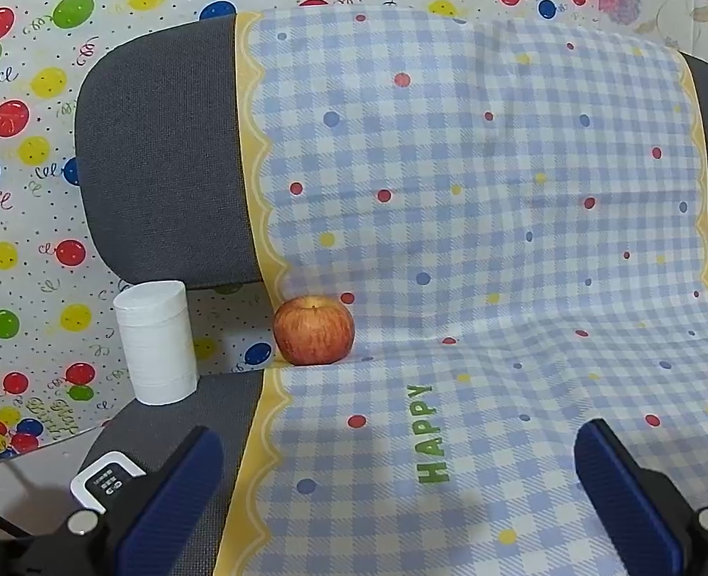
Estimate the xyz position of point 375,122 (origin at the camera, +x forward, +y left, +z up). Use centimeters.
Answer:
(39.8, -1.8, 15.8)

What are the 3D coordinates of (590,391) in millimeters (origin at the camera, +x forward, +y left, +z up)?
(348, -213, -93)

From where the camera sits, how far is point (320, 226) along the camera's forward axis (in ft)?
1.394

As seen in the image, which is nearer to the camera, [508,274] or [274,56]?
[274,56]

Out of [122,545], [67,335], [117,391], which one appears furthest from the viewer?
[117,391]

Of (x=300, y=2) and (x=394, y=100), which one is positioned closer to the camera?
(x=394, y=100)

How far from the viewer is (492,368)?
1.332 feet

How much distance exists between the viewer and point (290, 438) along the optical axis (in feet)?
1.163

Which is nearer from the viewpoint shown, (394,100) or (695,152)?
(394,100)

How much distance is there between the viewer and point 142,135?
381mm

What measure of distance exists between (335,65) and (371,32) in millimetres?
51

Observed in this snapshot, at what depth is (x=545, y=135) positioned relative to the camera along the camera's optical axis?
0.430 meters

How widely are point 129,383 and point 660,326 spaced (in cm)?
74.4

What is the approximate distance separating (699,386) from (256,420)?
446 millimetres

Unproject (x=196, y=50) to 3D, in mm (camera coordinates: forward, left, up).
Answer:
(372, 162, 235)

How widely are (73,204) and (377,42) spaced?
1.339 ft

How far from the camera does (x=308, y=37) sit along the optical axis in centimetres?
38.3

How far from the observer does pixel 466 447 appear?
1.046 ft

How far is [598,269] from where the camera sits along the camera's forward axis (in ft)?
1.582

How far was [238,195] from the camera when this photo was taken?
40.7cm

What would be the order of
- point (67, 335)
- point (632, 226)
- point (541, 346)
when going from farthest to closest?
1. point (67, 335)
2. point (632, 226)
3. point (541, 346)

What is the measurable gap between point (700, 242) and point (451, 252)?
1.222ft

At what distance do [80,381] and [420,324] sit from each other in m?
0.507
